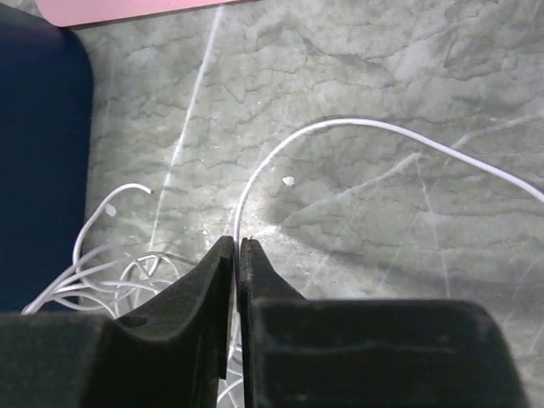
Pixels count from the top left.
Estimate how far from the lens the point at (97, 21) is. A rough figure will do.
The depth of the point at (97, 21) is 16 cm.
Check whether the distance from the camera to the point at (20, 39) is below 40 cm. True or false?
true
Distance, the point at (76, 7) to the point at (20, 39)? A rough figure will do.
Taking depth into account, the point at (76, 7) and the point at (20, 39) are 3 cm apart.
